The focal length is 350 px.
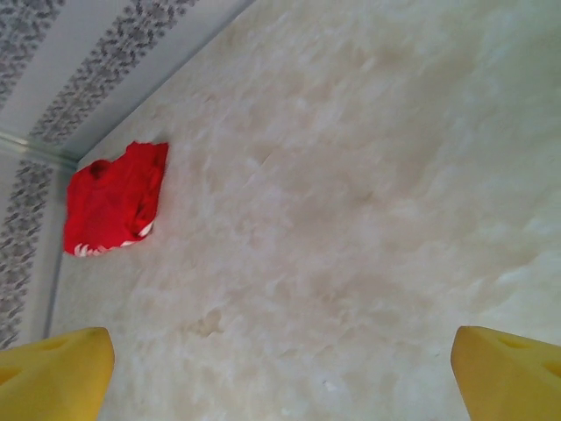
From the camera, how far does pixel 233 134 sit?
0.43 metres

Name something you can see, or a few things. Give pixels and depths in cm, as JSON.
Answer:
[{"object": "t-shirt", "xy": [110, 202], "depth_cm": 52.2}]

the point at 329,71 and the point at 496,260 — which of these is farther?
the point at 329,71

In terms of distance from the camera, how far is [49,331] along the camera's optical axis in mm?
708

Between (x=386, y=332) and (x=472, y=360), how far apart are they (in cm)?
17.3

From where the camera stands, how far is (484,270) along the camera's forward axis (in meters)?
0.22

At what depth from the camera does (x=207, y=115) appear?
48.8 centimetres

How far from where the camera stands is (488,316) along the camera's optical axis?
8.27 inches

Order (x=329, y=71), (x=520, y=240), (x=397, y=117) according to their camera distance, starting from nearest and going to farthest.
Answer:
(x=520, y=240) → (x=397, y=117) → (x=329, y=71)

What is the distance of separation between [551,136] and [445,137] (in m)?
0.06

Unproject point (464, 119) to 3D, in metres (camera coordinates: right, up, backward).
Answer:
(0.134, 0.069, -0.250)

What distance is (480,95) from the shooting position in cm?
24.6

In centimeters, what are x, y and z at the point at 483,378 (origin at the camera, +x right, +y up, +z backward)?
(4.8, -3.9, -8.1)

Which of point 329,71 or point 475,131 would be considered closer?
point 475,131

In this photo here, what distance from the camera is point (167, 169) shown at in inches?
20.69

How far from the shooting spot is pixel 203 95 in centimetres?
50.9

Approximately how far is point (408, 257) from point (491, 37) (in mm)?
173

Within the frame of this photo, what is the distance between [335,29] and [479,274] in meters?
0.28
